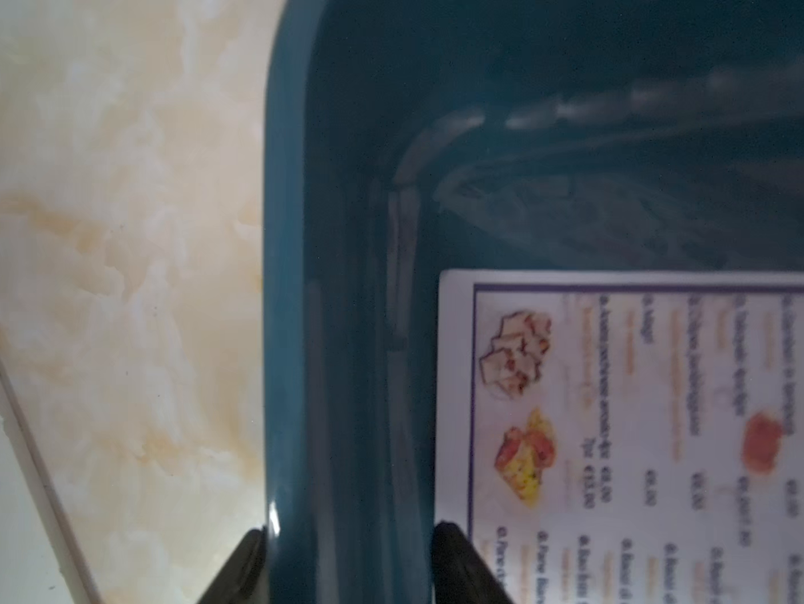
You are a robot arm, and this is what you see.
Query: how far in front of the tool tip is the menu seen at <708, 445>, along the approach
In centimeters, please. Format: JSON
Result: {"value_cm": 2.2}
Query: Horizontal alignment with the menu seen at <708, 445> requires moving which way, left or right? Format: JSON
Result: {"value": "right"}
